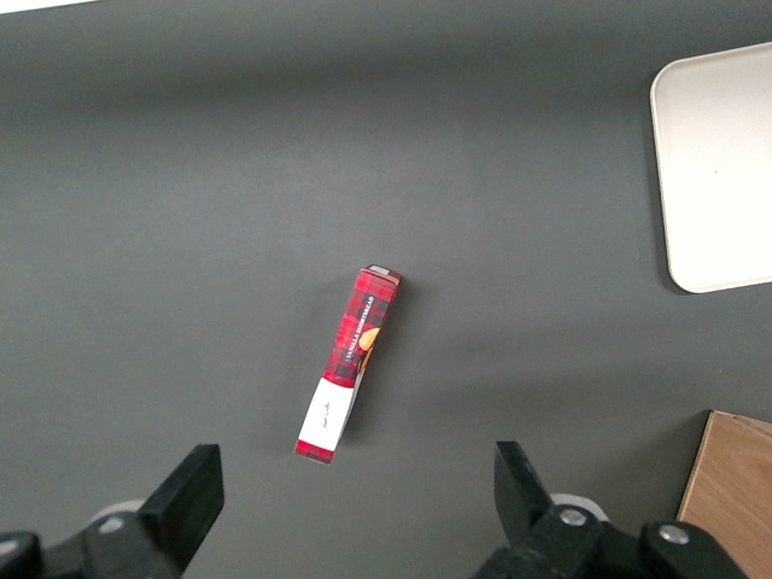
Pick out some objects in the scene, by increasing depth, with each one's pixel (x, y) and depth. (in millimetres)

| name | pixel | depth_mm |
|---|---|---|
| red and white box | [374, 290] | 482 |
| white plastic tray | [712, 113] | 526 |

